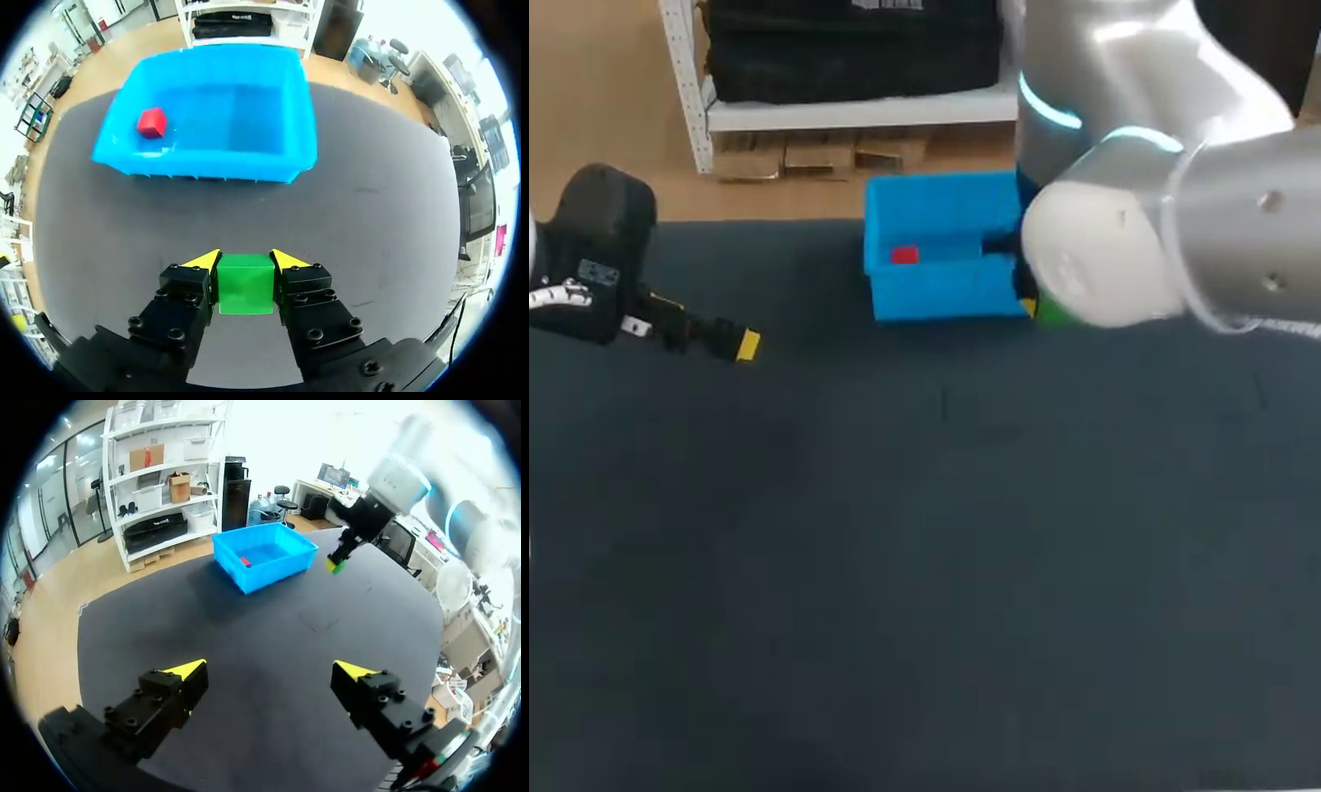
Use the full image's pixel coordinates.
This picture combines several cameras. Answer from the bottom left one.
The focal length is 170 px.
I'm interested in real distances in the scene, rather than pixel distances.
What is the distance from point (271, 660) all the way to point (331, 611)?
0.609 feet

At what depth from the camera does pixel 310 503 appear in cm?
256.3

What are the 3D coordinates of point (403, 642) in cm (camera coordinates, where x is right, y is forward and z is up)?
(36.2, 31.9, -11.7)

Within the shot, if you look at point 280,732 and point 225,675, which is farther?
point 225,675

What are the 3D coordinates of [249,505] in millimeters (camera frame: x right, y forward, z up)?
(-148, 2075, 1206)

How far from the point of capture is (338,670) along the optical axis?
0.309ft

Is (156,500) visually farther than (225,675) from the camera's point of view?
Yes

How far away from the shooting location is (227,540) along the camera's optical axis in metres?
0.430

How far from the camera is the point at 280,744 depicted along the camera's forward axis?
0.583ft

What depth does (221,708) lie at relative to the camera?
0.212m

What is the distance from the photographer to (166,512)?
5.292 ft

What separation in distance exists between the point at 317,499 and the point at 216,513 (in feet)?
5.956

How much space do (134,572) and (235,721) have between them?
1.779 meters

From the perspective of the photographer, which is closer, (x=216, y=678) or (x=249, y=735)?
(x=249, y=735)

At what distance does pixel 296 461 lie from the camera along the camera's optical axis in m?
2.089

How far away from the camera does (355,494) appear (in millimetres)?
2255

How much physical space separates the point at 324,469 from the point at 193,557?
2.529 metres

